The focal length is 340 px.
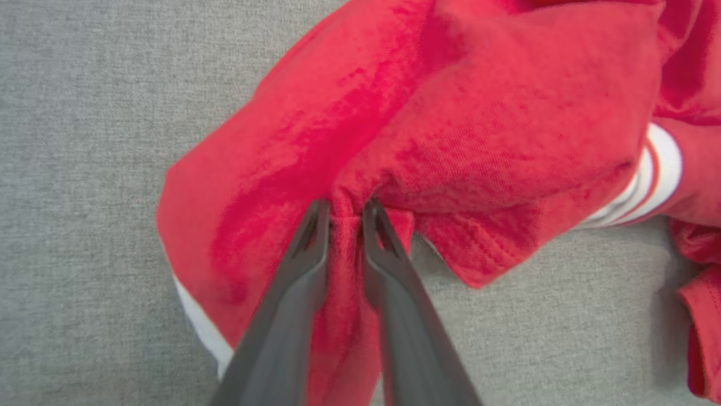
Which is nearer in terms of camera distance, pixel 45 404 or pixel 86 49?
pixel 45 404

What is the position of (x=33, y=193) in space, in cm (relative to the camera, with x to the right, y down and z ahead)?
(-11.3, -0.3, 10.5)

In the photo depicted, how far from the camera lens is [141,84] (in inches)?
4.77

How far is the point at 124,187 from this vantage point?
0.372 ft

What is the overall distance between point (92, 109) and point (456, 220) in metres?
0.138

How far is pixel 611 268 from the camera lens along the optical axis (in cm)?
16.6

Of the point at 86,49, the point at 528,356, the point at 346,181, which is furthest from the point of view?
the point at 528,356

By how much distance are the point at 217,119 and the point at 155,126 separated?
0.075 feet

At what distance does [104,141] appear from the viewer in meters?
0.114

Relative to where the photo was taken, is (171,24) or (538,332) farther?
(538,332)

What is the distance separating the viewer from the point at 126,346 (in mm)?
107

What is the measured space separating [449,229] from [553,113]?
4.7 cm

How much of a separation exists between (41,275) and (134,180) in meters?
0.043

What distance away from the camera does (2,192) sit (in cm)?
10.2

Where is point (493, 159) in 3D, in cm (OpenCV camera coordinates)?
(3.7, -1.2, 9.6)

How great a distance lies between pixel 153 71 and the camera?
0.124 m

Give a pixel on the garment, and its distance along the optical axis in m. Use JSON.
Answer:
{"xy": [480, 91], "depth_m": 0.096}

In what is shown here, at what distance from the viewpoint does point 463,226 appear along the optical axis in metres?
0.116
